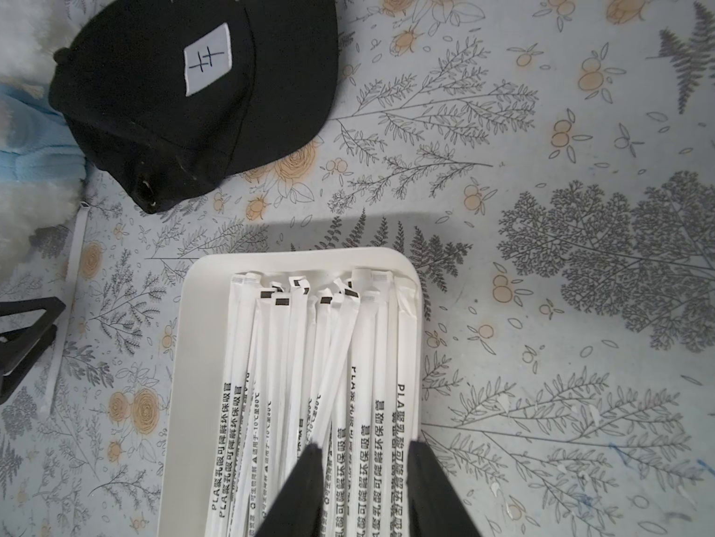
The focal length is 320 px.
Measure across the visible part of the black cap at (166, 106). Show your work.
Physical size ≈ 20.8 cm
Edge pixels: (52, 106), (331, 106)
Apparent size = 331 - 52 = 279 px
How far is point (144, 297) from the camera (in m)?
0.32
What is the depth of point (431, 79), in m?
0.23
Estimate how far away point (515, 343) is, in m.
0.19
